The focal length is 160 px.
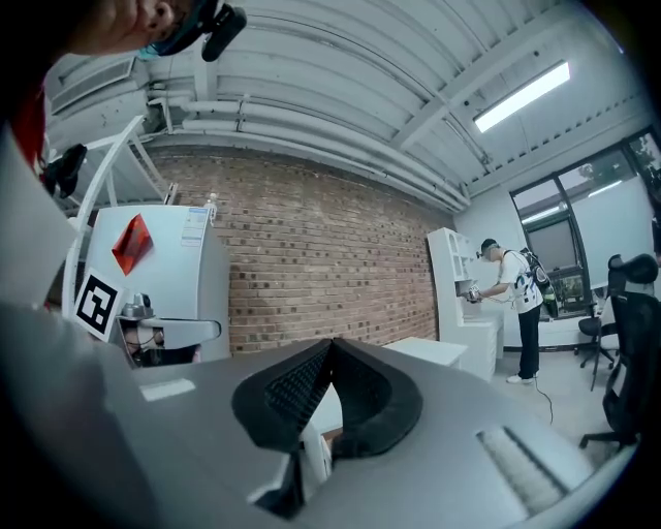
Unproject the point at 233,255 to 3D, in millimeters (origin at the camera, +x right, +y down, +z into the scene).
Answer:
(-668, -42, 948)

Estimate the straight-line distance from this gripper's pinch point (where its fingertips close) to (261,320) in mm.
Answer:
1006

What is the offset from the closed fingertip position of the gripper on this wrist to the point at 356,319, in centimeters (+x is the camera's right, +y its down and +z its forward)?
(20.2, 42.1, 111.8)

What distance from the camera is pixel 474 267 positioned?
1.941m

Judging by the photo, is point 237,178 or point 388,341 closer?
point 237,178

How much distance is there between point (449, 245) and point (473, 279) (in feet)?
2.714

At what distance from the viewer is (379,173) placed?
1545 mm

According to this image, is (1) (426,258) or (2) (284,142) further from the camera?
(1) (426,258)

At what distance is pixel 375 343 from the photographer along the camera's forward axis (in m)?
1.245

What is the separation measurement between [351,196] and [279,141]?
84.3cm

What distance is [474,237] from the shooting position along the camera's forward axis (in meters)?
2.118

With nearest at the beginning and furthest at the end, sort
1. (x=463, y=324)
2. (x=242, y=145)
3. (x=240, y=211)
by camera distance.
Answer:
(x=240, y=211)
(x=242, y=145)
(x=463, y=324)

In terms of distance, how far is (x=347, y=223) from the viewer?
4.572 feet

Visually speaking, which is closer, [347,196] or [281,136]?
[281,136]

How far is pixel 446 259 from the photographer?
5.129ft

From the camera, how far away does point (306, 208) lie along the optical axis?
125.4cm

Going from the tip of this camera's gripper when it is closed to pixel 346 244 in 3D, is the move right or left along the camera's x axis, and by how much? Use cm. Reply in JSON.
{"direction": "right", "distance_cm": 12.4}

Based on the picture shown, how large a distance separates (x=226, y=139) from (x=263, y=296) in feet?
4.597

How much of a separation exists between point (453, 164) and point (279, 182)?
2.427 meters

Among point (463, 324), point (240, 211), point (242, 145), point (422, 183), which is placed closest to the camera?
point (240, 211)

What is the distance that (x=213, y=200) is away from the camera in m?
0.611

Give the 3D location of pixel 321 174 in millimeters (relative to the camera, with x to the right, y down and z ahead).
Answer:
(-111, -863, 1408)

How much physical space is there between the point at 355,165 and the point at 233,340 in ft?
5.964

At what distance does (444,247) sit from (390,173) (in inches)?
42.23

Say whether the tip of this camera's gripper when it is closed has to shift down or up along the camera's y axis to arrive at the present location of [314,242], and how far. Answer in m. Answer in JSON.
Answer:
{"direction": "up", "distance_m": 0.209}

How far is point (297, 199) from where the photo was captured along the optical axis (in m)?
1.238

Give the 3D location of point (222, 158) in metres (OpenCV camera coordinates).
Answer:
(-0.949, -0.889, 1.026)
